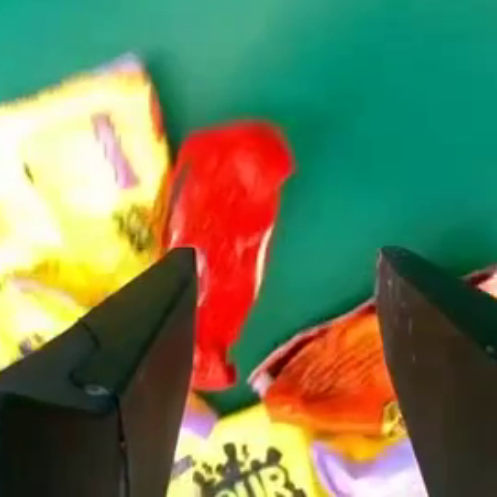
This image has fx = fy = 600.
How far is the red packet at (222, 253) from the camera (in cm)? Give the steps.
Physical span ≈ 3.0 cm
Edges: (163, 238), (264, 265)
Span in pixels = √((264 - 163)² + (265 - 238)²) = 105 px
Depth = focal length × physical span / span in pixels = 600 × 3.0 / 105 = 17.1 cm
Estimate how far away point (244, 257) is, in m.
0.167
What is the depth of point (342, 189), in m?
0.174
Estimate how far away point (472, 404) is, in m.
0.069
